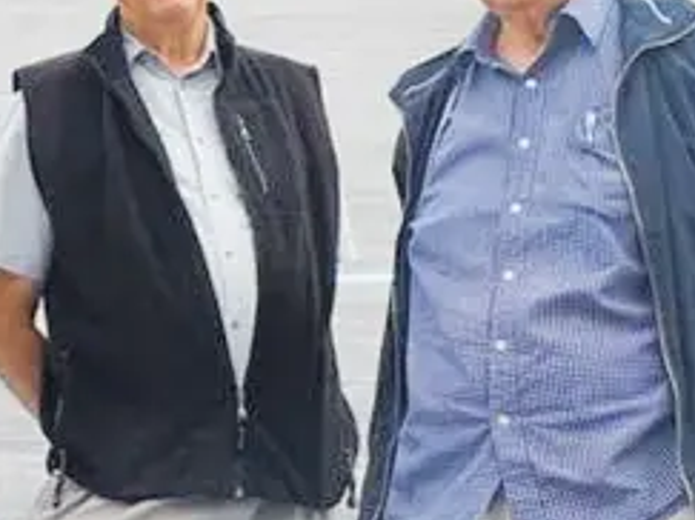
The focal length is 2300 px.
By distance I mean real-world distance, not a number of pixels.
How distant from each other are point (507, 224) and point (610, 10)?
12.6 inches

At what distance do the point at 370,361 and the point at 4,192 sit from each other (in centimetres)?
391

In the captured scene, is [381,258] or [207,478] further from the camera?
[381,258]

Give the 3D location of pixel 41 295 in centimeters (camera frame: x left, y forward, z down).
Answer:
(45, 333, 5)

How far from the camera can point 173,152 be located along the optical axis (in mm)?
3214

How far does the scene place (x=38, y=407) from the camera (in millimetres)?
3376

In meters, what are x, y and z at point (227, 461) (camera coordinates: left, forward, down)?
(0.16, 3.14, 0.28)

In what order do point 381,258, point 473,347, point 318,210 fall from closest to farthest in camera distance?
1. point 473,347
2. point 318,210
3. point 381,258

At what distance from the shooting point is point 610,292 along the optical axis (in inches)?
110

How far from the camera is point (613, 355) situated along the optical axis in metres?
2.78

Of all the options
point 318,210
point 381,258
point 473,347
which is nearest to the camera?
point 473,347

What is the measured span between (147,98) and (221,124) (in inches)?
4.4

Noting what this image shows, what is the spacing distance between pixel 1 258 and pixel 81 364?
19 cm

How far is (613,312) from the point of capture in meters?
2.79

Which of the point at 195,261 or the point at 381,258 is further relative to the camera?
the point at 381,258

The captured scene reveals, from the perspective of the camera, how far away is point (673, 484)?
2775 mm

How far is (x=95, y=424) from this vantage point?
3184 mm

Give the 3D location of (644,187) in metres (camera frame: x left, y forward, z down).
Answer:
(-0.35, 2.78, -0.09)

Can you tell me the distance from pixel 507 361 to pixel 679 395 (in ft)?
0.68

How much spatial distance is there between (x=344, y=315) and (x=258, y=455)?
13.9ft

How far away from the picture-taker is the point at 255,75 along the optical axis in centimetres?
335

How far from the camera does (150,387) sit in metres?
3.15

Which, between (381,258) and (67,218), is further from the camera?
(381,258)
